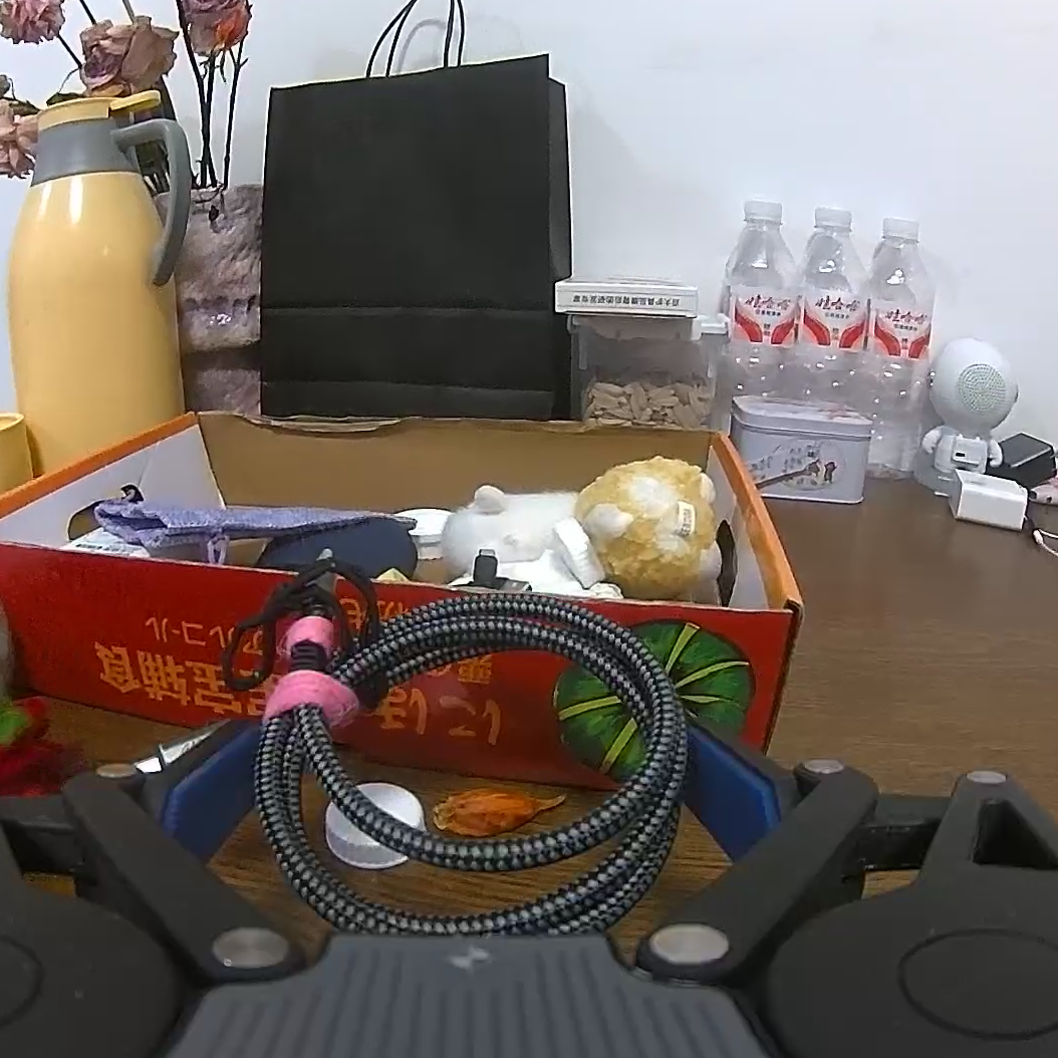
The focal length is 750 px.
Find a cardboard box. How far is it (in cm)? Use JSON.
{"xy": [104, 628], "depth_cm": 24.9}
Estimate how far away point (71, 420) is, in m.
0.487
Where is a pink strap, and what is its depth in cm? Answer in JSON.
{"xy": [300, 688], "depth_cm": 13.6}
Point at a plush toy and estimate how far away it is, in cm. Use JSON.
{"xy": [645, 515], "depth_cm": 27.8}
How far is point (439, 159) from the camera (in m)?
0.525
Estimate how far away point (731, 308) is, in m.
0.564
